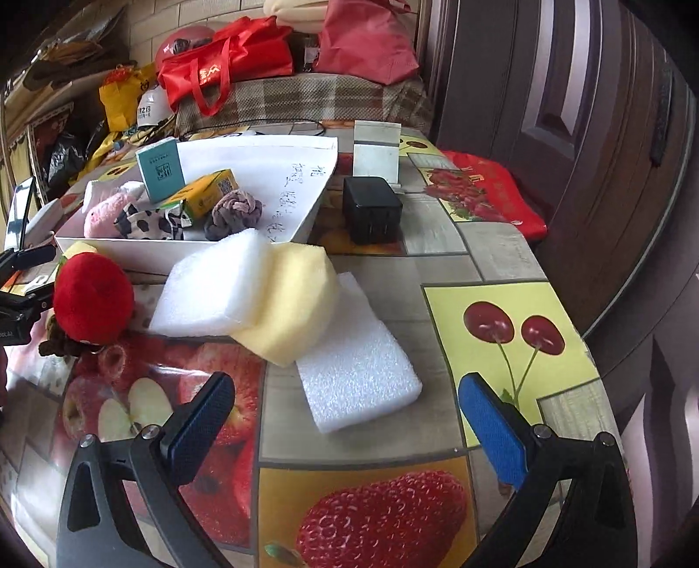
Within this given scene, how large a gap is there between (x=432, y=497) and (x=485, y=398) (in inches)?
2.32

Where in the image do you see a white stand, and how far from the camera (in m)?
[376,149], 0.289 m

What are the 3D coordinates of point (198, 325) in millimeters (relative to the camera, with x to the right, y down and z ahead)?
(-71, 14, 116)

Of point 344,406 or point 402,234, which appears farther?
point 402,234

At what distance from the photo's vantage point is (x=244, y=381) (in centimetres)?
13.5

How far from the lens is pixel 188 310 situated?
0.122 meters

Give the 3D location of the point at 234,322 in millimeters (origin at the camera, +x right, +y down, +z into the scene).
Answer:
(-48, 11, 109)

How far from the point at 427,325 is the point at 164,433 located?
15.3 cm

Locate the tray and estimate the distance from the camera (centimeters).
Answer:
[144,254], 16.1 centimeters

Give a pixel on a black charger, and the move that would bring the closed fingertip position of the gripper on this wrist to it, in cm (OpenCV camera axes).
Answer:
(371, 210), offset (1.9, -10.4, 7.5)

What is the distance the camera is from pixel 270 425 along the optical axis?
0.120 meters

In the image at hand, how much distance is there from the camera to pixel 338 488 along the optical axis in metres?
0.100

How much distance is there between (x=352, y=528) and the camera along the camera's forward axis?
0.282ft

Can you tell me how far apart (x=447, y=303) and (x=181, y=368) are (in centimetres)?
18.0

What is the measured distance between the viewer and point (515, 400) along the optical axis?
0.126 m

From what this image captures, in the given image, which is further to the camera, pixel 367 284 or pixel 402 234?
pixel 402 234

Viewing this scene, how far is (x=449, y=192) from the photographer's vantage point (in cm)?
29.9

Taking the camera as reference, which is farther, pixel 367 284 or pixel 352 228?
pixel 352 228

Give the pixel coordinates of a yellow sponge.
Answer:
(293,302)

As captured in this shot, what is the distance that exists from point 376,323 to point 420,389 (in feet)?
0.135

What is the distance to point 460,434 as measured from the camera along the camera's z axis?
116 millimetres
